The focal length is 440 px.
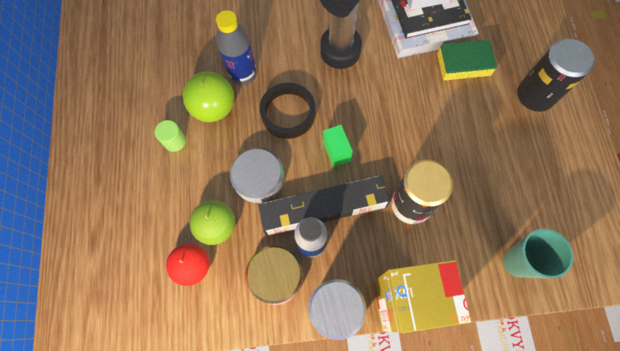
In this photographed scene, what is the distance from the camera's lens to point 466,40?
802 millimetres

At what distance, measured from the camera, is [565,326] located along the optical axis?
1328 mm

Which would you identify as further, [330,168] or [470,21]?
[470,21]

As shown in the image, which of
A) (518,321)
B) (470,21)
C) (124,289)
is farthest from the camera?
(518,321)

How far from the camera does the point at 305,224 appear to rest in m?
0.597

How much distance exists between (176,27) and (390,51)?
399 millimetres

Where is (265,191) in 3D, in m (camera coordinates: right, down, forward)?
(-0.070, 0.024, 0.691)

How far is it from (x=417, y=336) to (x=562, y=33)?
91.4 cm

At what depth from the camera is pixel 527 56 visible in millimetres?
796

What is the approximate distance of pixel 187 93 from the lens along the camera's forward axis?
0.711 metres

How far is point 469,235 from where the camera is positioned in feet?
2.288

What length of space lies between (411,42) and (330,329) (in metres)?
0.507

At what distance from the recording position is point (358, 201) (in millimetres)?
683

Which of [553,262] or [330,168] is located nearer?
[553,262]

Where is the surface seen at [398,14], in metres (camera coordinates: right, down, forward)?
(0.158, -0.285, 0.789)

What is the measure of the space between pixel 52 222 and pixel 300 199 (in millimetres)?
405

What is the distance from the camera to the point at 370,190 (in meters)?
0.688
